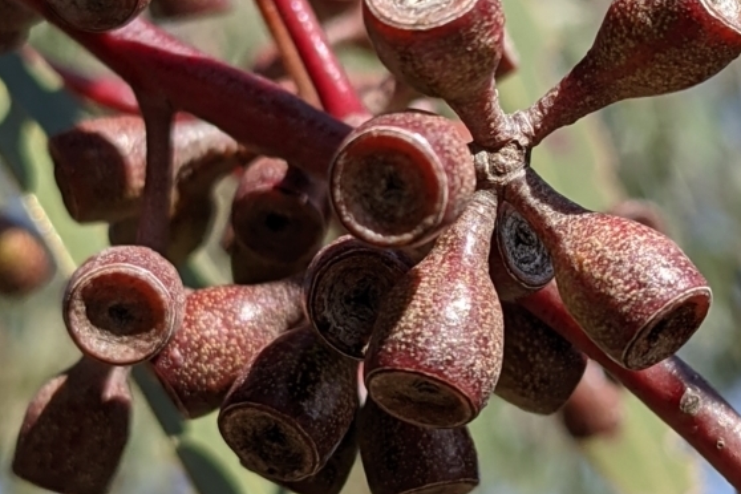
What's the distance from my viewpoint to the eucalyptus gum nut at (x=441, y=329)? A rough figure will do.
About 4 inches.
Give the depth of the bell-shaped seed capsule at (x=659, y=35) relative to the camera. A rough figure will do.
About 4 inches.
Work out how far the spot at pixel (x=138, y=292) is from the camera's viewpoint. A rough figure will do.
About 4 inches.
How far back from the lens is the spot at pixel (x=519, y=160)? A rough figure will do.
About 4 inches.
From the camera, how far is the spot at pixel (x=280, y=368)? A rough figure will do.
About 4 inches.
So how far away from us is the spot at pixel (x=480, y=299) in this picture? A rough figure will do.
About 4 inches.
